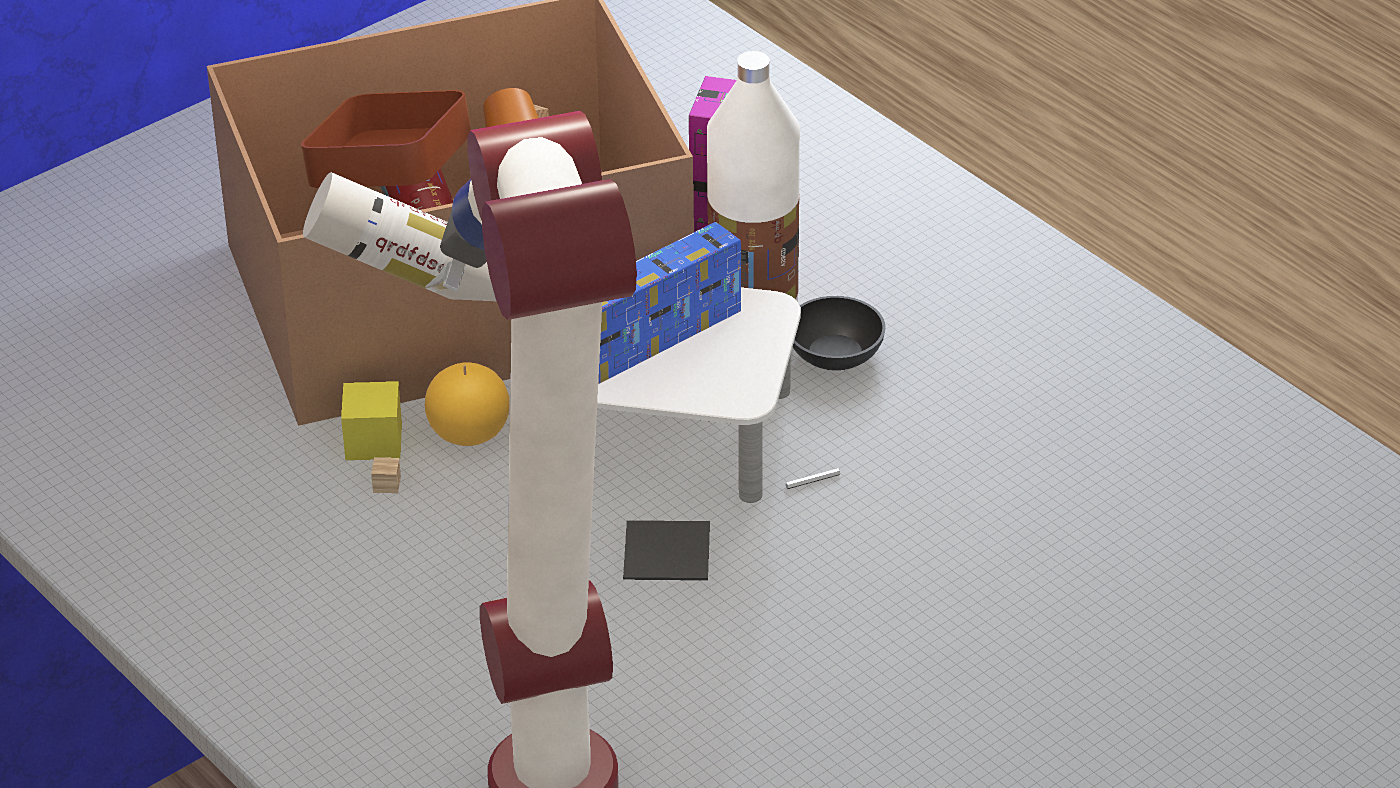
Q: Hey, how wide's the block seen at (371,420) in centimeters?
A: 6 centimetres
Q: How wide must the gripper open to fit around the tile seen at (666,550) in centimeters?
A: 8 centimetres
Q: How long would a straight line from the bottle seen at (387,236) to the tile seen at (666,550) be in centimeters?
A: 43 centimetres
